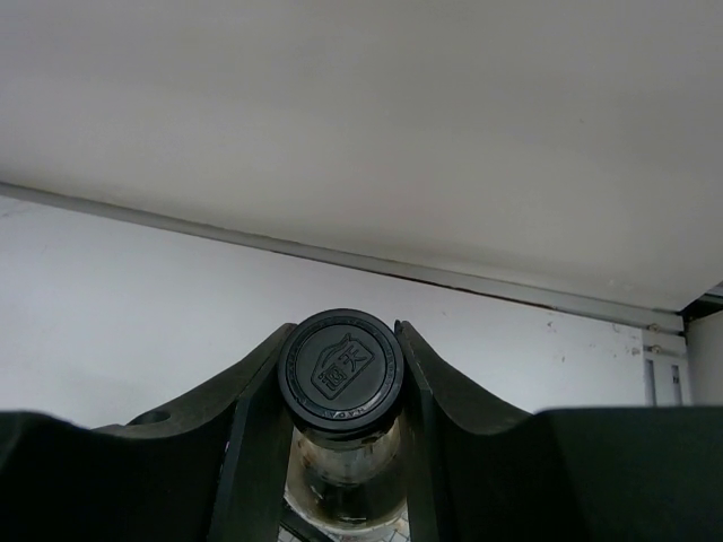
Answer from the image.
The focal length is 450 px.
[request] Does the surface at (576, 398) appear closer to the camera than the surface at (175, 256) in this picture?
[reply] yes
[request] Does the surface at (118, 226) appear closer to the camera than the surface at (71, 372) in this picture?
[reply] no
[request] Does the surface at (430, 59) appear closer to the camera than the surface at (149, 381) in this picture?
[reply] yes
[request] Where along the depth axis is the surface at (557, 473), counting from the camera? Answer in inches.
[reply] The camera is separated from the surface at (557, 473) by 1.3 in.
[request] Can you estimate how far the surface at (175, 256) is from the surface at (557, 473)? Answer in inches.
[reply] The direct distance between the surface at (557, 473) and the surface at (175, 256) works out to 25.0 in.
